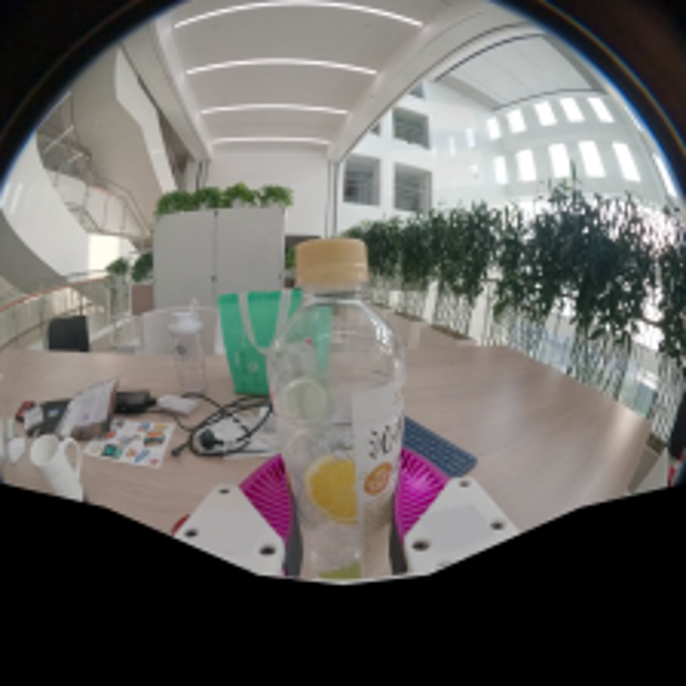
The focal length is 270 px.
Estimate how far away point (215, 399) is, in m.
0.612
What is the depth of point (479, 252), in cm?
241.0
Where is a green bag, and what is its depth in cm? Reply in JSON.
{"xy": [252, 323], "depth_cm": 58.7}
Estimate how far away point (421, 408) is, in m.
0.622
